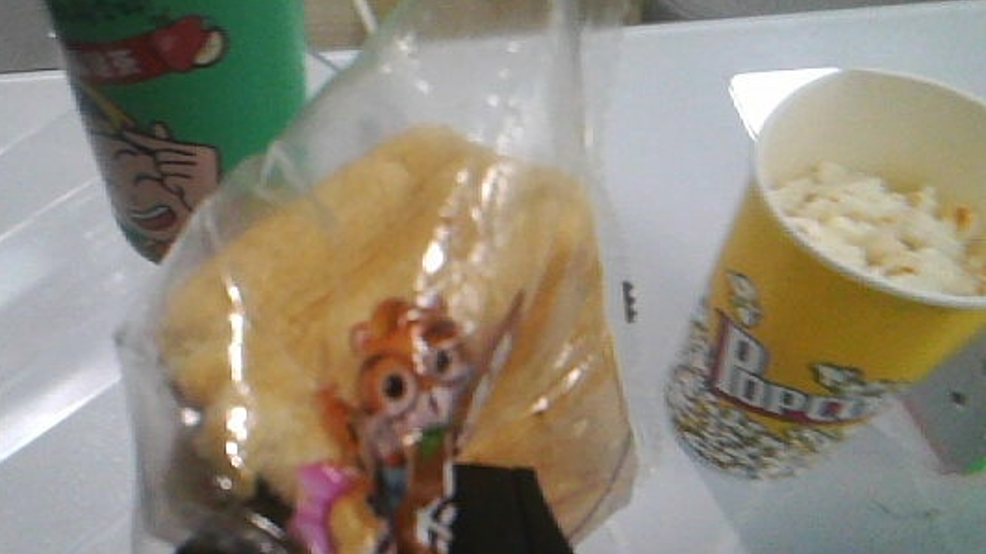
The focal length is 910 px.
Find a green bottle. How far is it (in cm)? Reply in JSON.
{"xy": [176, 13], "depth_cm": 20.6}
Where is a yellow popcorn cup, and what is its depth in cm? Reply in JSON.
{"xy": [797, 347], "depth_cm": 36.1}
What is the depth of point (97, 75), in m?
0.224
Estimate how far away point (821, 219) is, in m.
0.340
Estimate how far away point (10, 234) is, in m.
0.553
